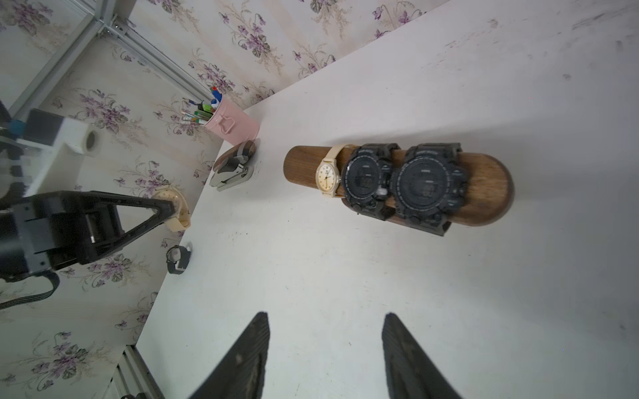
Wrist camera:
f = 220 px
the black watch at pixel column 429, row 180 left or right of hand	right
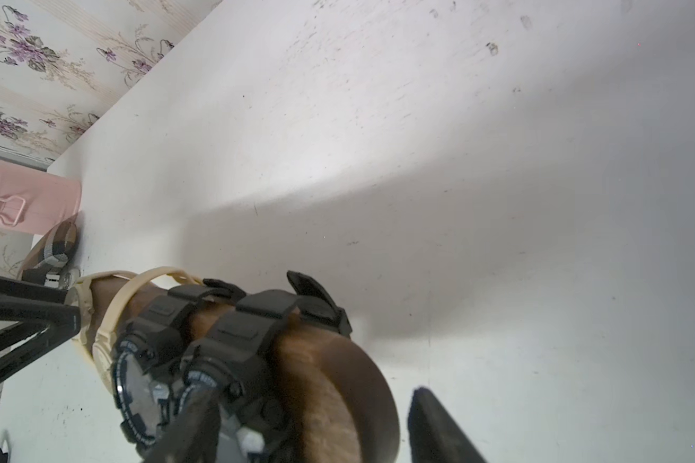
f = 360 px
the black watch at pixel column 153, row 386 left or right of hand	left
